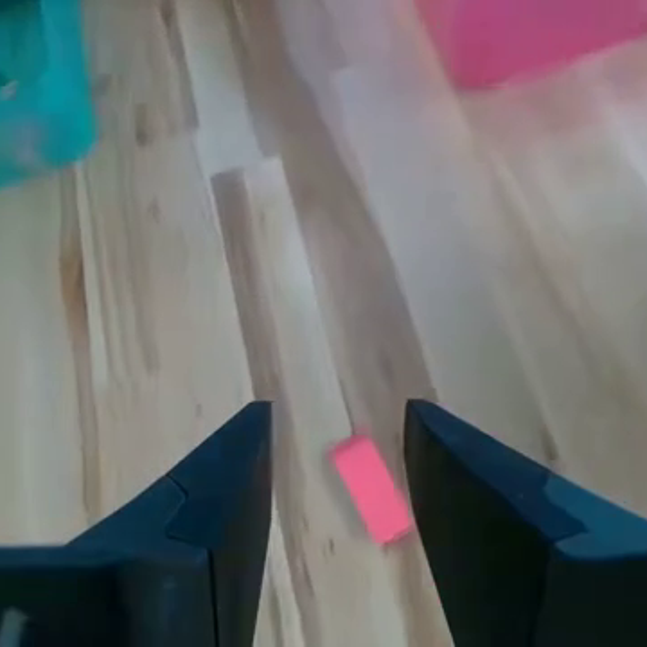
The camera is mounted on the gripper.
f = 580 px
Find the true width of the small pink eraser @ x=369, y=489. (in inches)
Somewhere near 0.9 inches.
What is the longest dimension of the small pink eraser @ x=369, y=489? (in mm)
51 millimetres or so.
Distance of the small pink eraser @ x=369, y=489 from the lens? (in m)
About 0.269 metres from the camera.
